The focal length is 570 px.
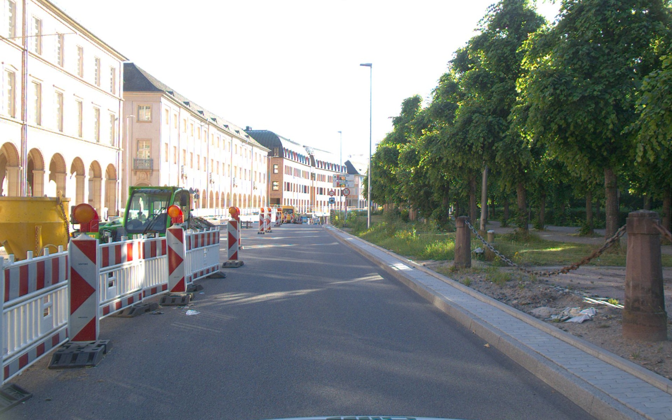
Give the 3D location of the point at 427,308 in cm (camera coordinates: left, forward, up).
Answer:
(-134, 881, -151)

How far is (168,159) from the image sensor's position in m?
64.2

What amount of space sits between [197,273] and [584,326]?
7335 mm

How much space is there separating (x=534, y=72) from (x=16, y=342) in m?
14.6

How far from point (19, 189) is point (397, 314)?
31.8m

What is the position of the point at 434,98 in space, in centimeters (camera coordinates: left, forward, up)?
(-526, 3178, 577)

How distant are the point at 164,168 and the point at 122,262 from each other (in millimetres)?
57574

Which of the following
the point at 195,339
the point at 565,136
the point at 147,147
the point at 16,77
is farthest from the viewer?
the point at 147,147

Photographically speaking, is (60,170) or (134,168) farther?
(134,168)

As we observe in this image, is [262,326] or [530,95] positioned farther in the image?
[530,95]

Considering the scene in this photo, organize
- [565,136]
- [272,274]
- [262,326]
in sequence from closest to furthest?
[262,326] < [272,274] < [565,136]

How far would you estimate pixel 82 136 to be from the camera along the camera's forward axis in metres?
41.8

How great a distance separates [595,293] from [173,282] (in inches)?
258

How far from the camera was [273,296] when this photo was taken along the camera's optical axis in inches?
389

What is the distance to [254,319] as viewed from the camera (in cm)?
787

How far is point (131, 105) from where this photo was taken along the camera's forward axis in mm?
61153

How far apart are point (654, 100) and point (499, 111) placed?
12.4m

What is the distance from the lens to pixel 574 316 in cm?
682

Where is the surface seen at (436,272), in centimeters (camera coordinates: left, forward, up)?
(-196, 1166, -129)

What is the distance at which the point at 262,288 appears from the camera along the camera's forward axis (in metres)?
10.9

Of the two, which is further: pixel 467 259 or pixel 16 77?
pixel 16 77

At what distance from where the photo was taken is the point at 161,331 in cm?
699

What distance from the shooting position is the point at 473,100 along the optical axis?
2509 cm
